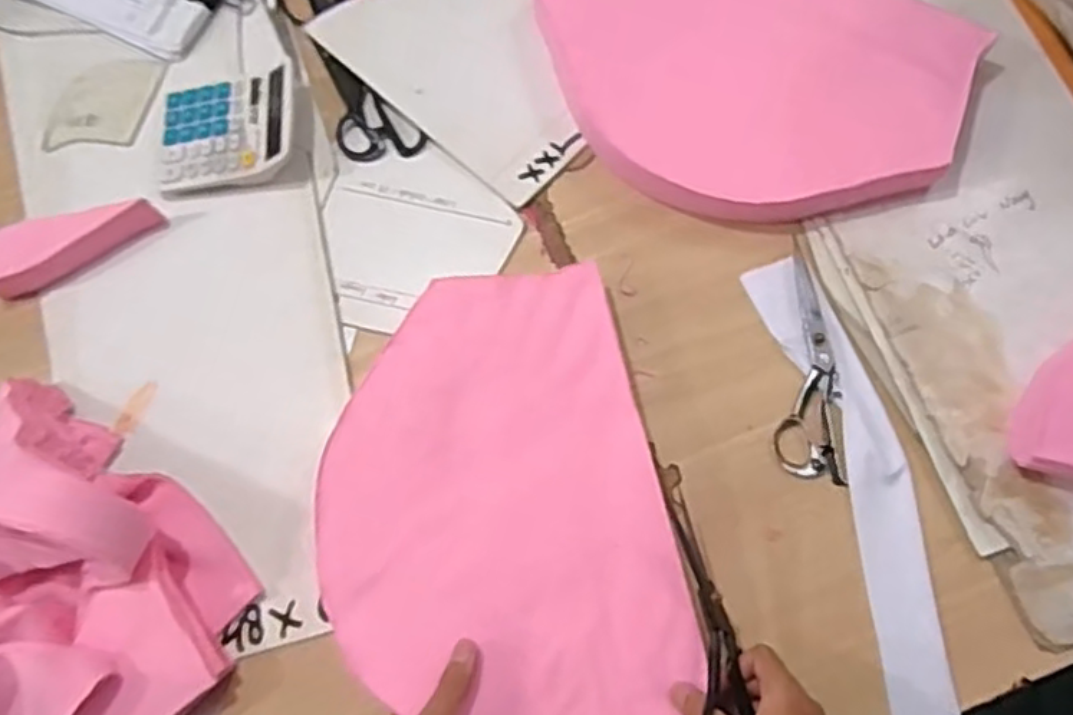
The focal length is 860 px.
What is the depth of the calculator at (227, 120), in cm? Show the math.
Endpoints: (160, 128), (294, 128)
Actual size ≈ 12.8 cm
Size in pixels = 294 - 160 = 134 px
Depth = focal length * actual size / size in pixels = 860 * 12.8 / 134 = 82.1 cm
